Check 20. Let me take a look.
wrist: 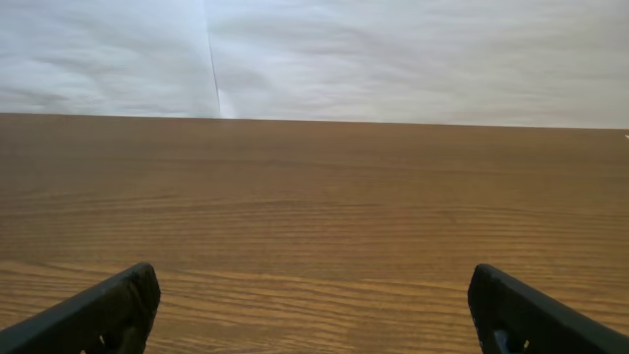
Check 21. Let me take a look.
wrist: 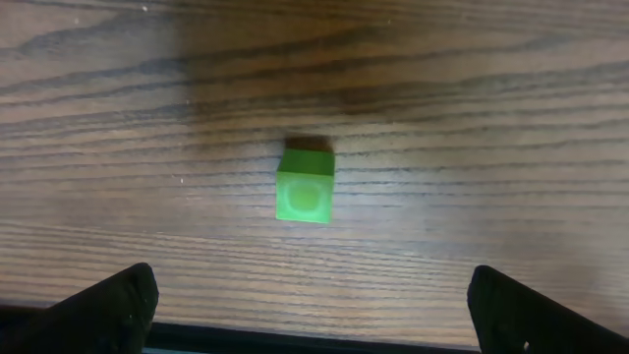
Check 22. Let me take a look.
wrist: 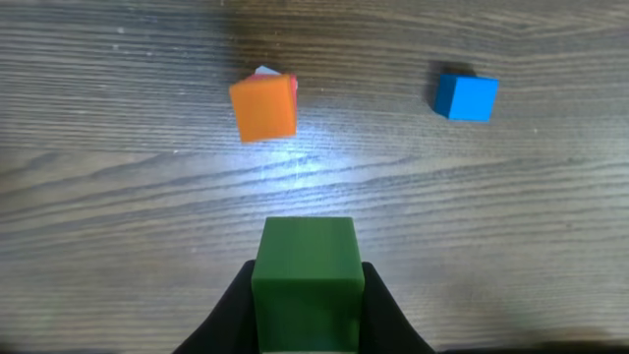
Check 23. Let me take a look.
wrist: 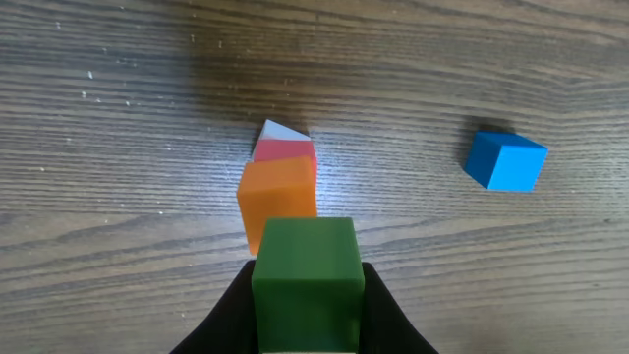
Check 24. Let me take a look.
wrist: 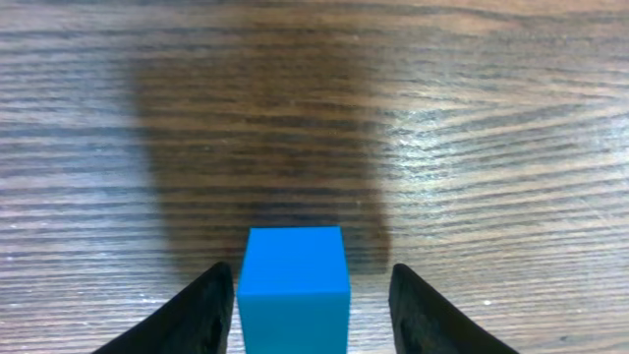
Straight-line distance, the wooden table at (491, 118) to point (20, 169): 12.3 cm.
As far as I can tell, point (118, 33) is 7.0 cm from the camera.
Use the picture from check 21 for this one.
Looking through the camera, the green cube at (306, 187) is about 14.4 cm away.
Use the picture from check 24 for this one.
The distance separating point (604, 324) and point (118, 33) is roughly 18.2 cm.
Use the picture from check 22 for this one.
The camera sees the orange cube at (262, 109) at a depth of 15.4 cm.
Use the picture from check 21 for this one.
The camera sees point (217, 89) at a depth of 15.2 cm.
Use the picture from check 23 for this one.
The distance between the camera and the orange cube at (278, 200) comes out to 10.9 cm.
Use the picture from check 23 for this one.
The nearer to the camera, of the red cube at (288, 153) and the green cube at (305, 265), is the green cube.
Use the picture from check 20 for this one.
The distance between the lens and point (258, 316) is 27.6 cm.
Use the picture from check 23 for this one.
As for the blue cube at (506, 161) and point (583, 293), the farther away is point (583, 293).
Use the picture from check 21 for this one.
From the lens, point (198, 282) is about 21.4 cm away.
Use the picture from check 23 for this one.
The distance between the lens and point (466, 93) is 17.6 cm.
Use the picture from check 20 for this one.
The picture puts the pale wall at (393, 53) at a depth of 54.4 cm.
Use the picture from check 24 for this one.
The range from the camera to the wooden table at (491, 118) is 8.3 cm.
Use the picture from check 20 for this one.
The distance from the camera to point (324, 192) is 42.8 cm.
